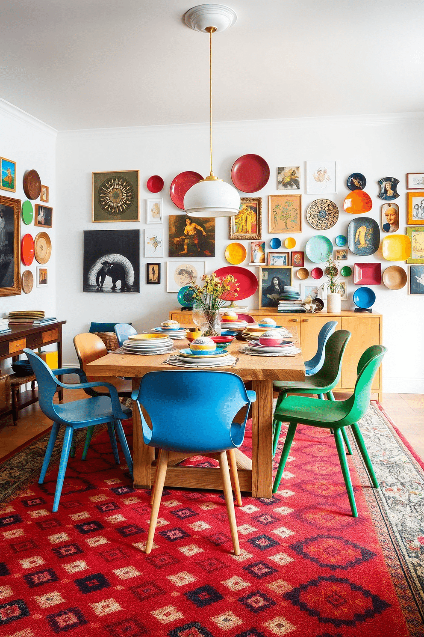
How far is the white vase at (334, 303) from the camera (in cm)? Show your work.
Endpoints: (333, 292), (333, 313)
Actual size ≈ 19.6 cm
Size in pixels = 313 - 292 = 21 px
Focal length ≈ 490 px
Distance from the camera = focal length * actual size / size in pixels = 490 * 19.6 / 21 = 457.3 cm
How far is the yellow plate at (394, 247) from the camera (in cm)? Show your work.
Endpoints: (382, 247), (410, 247)
Actual size ≈ 29.1 cm
Size in pixels = 410 - 382 = 28 px
Distance from the camera = focal length * actual size / size in pixels = 490 * 29.1 / 28 = 509.2 cm
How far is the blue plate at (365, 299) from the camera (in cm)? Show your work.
Endpoints: (362, 286), (362, 312)
Actual size ≈ 26.5 cm
Size in pixels = 312 - 286 = 26 px
Distance from the camera = focal length * actual size / size in pixels = 490 * 26.5 / 26 = 499.4 cm
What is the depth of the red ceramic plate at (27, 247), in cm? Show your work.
Endpoints: (27, 233), (27, 265)
Actual size ≈ 32.5 cm
Size in pixels = 265 - 233 = 32 px
Distance from the camera = focal length * actual size / size in pixels = 490 * 32.5 / 32 = 497.7 cm
